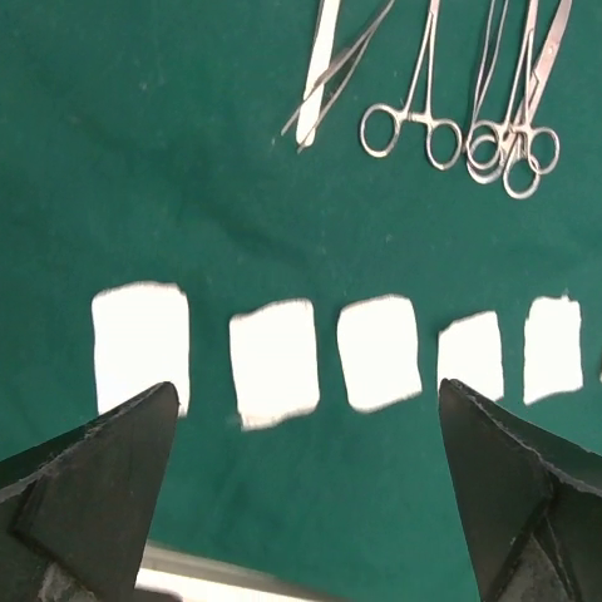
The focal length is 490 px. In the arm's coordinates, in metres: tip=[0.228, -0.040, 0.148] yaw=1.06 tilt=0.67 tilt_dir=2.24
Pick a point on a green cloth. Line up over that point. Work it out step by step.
Green cloth: pixel (105, 147)
Where the gripper would land: (245, 295)
Offset right in the image ≈ -0.066 m
Offset up in the image ≈ 0.077 m
Image right, in the arm's axes = (cos(yaw), sin(yaw)) = (cos(1.06), sin(1.06)) = (0.489, 0.872)
Image up, in the arm's axes = (-sin(yaw), cos(yaw)) = (-0.872, 0.489)
Move = offset right * image right + offset up * image up = -0.066 * (0.489, 0.872) + 0.077 * (-0.872, 0.489) = (-0.099, -0.020) m
Goal = tip + move = (0.228, -0.040) + (-0.099, -0.020) = (0.129, -0.060) m
Length of the move = sqrt((-0.099)^2 + (-0.020)^2) = 0.101 m
Lined up already (within 0.02 m)? 0.101 >= 0.02, so no
